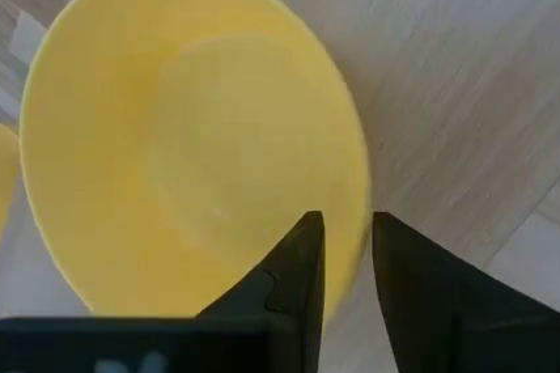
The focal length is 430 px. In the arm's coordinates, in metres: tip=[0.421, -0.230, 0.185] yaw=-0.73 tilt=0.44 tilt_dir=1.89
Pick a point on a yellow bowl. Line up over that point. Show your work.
Yellow bowl: pixel (192, 142)
Spot straight below the gripper: (383, 188)
Error right in the image ≈ -0.064 m
Error up in the image ≈ 0.016 m
Image right, in the arm's axes = (cos(yaw), sin(yaw)) = (cos(-0.73), sin(-0.73)) = (0.745, -0.667)
Image up, in the arm's axes = (-sin(yaw), cos(yaw)) = (0.667, 0.745)
Move = error right · image right + error up · image up = -0.064 · (0.745, -0.667) + 0.016 · (0.667, 0.745) = (-0.037, 0.055) m
Target = tip + move = (0.421, -0.230) + (-0.037, 0.055) = (0.384, -0.175) m
Length of the move = √((-0.037)² + 0.055²) = 0.066 m
Lined up before the move (within 0.02 m)? 0.066 ≥ 0.02, so no
